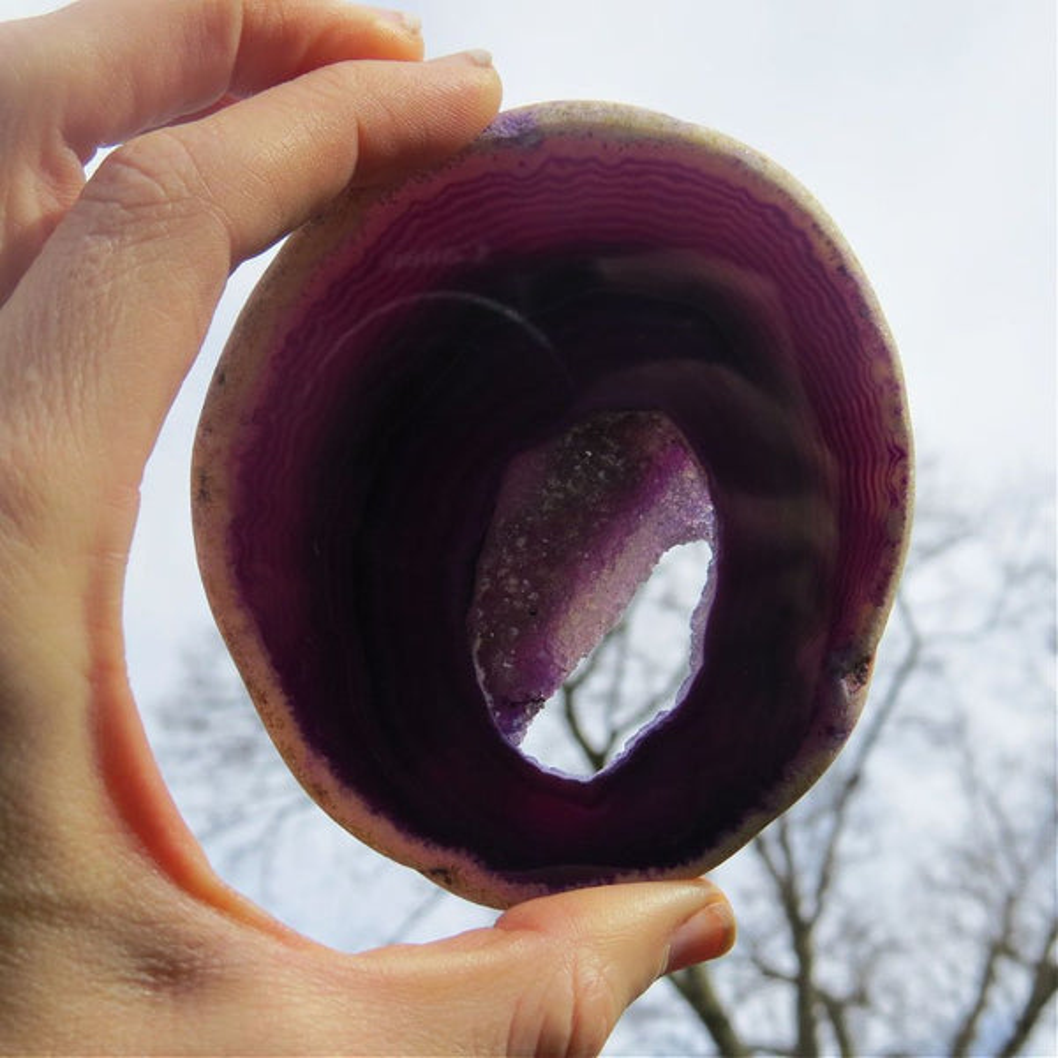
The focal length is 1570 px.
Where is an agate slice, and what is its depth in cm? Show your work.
Location: (554, 491)
Edges: (434, 879), (667, 124)
Apparent size = sqrt((667 - 434)^2 + (879 - 124)^2) = 790 px
Actual size: about 10.2 cm
Depth = focal length * actual size / apparent size = 1570 * 10.2 / 790 = 20.3 cm
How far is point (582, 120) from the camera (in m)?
0.192
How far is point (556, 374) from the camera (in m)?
0.205
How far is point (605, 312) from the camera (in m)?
0.201
